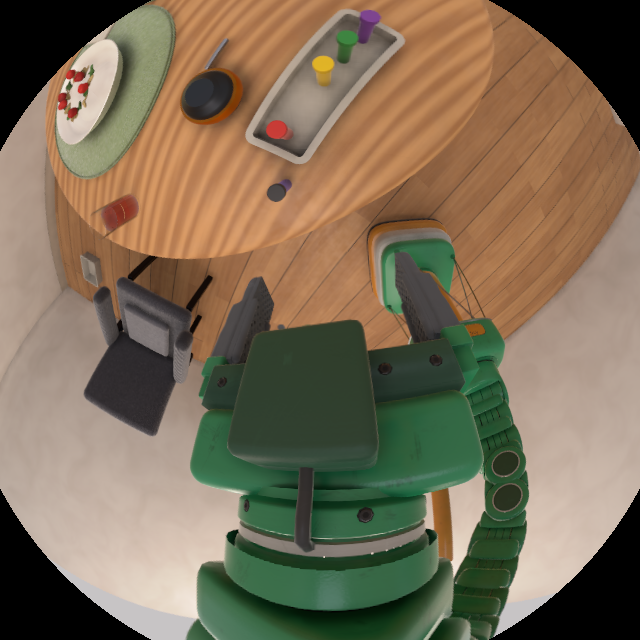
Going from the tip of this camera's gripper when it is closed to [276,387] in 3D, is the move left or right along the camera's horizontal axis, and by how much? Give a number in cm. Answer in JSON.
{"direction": "left", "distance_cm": 1.7}

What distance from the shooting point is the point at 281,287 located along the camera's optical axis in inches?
55.57

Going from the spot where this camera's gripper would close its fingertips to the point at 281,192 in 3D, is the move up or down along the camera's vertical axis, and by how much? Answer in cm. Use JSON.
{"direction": "up", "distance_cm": 15.7}

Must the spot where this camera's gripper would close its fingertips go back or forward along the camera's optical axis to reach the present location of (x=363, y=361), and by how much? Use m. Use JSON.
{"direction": "back", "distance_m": 0.109}

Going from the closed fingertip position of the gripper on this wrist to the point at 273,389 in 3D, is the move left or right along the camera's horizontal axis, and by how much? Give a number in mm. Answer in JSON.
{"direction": "left", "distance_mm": 17}

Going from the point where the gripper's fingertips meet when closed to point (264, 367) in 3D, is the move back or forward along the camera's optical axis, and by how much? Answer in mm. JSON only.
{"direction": "back", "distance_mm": 105}

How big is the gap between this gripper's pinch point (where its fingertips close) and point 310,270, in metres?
1.20

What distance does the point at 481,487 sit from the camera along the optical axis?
1.20 m

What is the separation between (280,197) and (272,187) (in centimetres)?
2.0

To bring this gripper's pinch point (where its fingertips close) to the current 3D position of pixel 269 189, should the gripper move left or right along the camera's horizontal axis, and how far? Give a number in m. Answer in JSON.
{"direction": "left", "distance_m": 0.081}

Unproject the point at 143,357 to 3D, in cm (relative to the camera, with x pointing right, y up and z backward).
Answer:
(-117.9, -25.1, -110.8)

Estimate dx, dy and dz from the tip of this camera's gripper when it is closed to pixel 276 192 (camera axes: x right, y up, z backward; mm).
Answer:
(-71, 157, -122)

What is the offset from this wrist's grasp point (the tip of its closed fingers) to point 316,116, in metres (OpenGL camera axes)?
(-0.013, 0.309, -0.095)

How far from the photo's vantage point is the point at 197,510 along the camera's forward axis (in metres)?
1.14

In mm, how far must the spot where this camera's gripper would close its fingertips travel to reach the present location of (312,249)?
1129

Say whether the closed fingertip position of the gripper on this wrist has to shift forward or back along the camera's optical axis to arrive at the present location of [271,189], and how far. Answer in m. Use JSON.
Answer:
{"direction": "forward", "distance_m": 0.119}

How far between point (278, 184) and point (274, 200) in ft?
0.09

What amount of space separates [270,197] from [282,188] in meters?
0.02

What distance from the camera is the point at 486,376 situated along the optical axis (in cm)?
45.1

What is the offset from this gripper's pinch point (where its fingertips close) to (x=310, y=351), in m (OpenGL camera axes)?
(-0.009, -0.037, 0.104)
